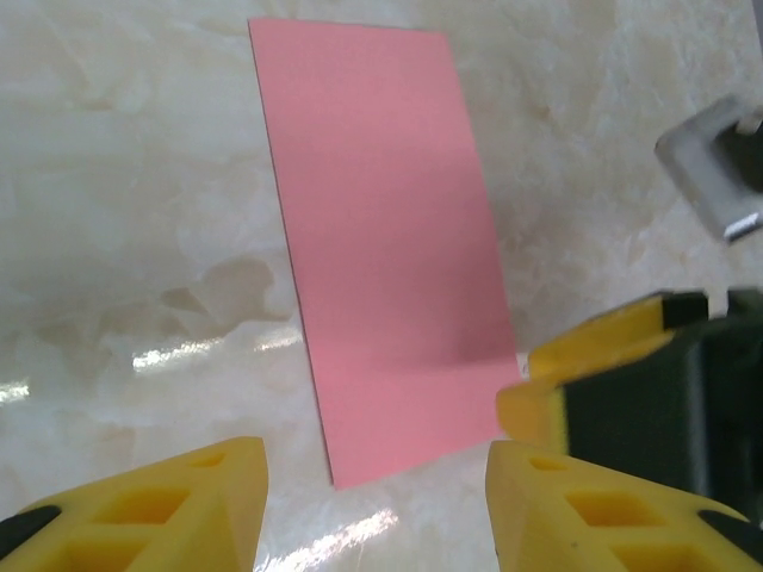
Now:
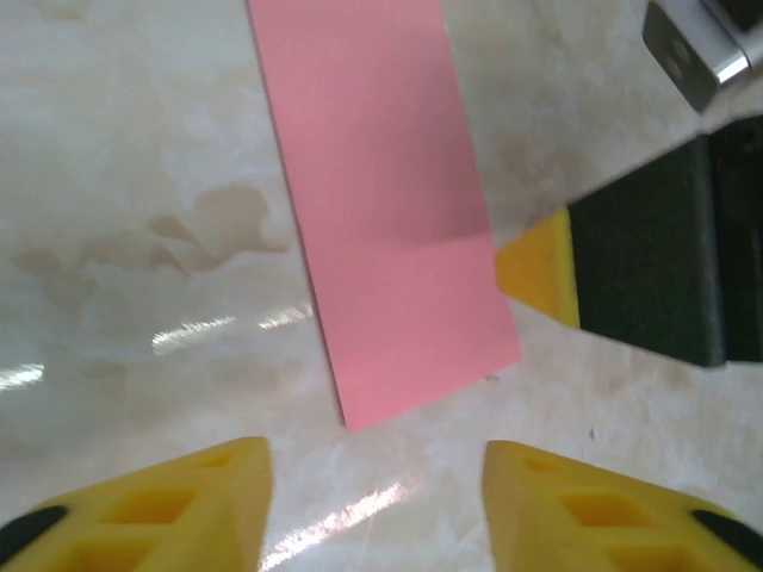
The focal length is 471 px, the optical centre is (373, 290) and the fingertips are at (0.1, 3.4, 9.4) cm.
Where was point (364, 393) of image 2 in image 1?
[353, 454]
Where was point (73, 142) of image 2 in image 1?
[97, 221]
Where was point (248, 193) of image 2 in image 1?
[255, 266]
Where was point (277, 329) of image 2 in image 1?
[274, 393]
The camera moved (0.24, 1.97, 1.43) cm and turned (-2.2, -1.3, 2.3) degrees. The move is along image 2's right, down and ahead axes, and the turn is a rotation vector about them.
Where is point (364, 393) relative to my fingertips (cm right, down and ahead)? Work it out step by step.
Match in image 1: (353, 454)
Lens distortion: small
Without the rotation = (353, 454) rotated by (2.2, 1.3, -2.3) degrees = (370, 434)
Parallax in y = 434 - 393 = 41 px
Pixels from centre = 434 - 290 = 144 px
Depth = (focal length * move down - pixels from centre * move ahead) / parallax = (471 * 1.97 - 144 * 1.43) / 41 = (927.87 - 205.92) / 41 = 721.95 / 41 = 17.6 cm
Right of the camera = (x - centre x) * depth / focal length = (364 - 373) * 17.6 / 471 = -0.3 cm
Down from the camera = (y - centre y) * depth / focal length = (393 - 290) * 17.6 / 471 = 3.8 cm
Offset = (right, down, depth) - fingertips = (-0.3, 3.8, 17.6) - (0.1, 3.4, 9.4) = (-0.4, 0.4, 8.2) cm
Between the fingers? no
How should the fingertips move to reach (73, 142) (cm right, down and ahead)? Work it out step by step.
Match in image 1: (97, 221)
Lens distortion: small
Without the rotation = (97, 221) rotated by (2.2, 1.3, -2.3) degrees = (107, 214)
Parallax in y = 214 - 142 = 72 px
Pixels from centre = 214 - 290 = -76 px
Depth = (focal length * move down - pixels from centre * move ahead) / parallax = (471 * 1.97 - (-76) * 1.43) / 72 = (927.87 - (-108.68)) / 72 = 1036.55 / 72 = 14.4 cm
Right of the camera = (x - centre x) * depth / focal length = (73 - 373) * 14.4 / 471 = -9.2 cm
Down from the camera = (y - centre y) * depth / focal length = (142 - 290) * 14.4 / 471 = -4.5 cm
Offset = (right, down, depth) - fingertips = (-9.2, -4.5, 14.4) - (0.1, 3.4, 9.4) = (-9.3, -7.9, 5.0) cm
Between the fingers? no
